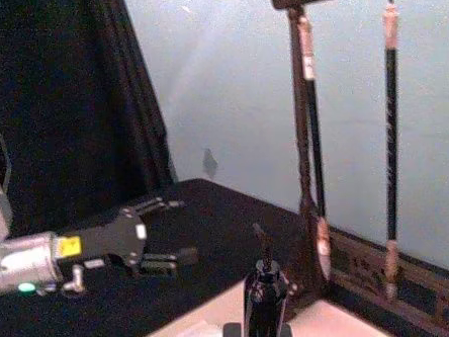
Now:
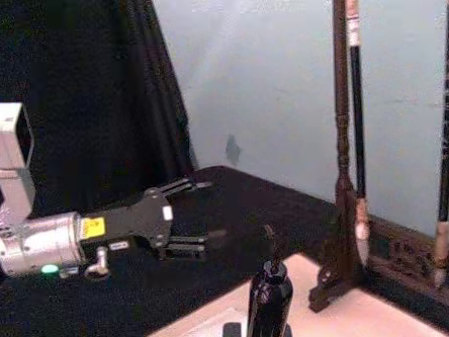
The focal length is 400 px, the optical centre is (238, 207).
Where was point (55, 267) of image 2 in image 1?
[31, 286]
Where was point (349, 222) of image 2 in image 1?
[312, 238]
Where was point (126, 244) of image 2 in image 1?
[101, 262]
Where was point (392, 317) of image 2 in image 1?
[353, 327]
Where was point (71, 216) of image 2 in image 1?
[47, 236]
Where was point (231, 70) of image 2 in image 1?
[206, 88]
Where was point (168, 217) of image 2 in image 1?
[141, 235]
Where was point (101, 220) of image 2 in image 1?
[77, 239]
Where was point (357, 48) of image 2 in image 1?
[312, 81]
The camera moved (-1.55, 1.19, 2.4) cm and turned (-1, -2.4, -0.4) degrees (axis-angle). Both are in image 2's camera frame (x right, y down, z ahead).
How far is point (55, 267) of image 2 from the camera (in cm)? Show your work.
Same point in image 1: (31, 286)
Lens distortion: small
With the camera's turn undone = (31, 286) rotated by (1, 2.4, 0.4) degrees = (52, 276)
Disparity in y = 276 - 267 = 9 px, too small to triangulate
Estimated depth ~ 40.8 cm
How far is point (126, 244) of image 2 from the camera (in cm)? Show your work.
Same point in image 1: (101, 262)
Lens distortion: small
With the camera's turn undone = (101, 262) rotated by (1, 2.4, 0.4) degrees = (119, 253)
Disparity in y = 253 - 244 = 9 px, too small to triangulate
Estimated depth ~ 41.6 cm
